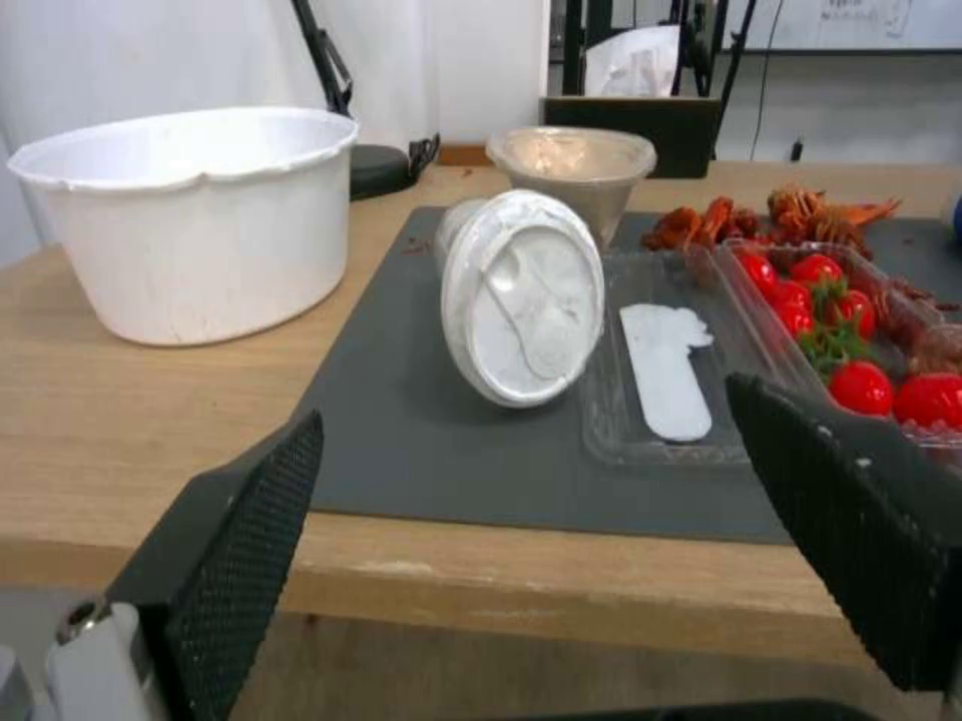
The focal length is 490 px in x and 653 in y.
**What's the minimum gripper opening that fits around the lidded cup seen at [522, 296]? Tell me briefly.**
Roughly 8.4 centimetres.

